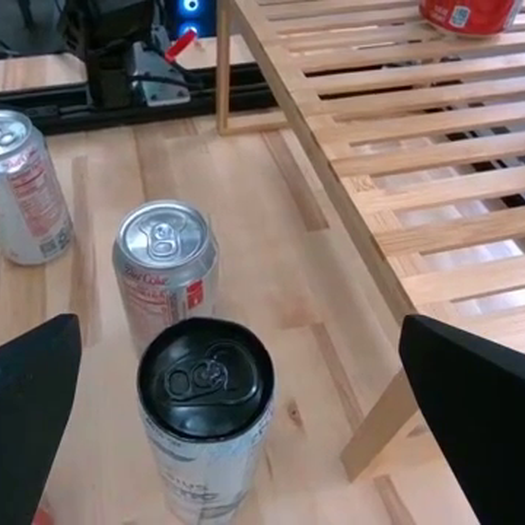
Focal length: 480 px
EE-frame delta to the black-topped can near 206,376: Left by 1.2 centimeters, down by 5.4 centimeters, forward by 6.4 centimeters.
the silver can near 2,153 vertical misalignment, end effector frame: Up by 0.8 centimeters.
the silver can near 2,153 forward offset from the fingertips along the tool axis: 24.3 centimeters.
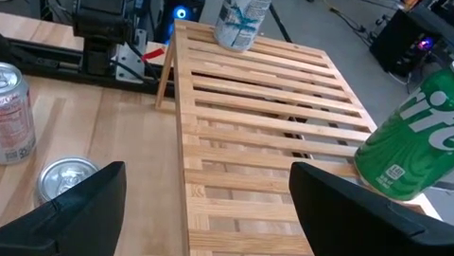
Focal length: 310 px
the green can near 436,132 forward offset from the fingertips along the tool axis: 12.3 centimeters.
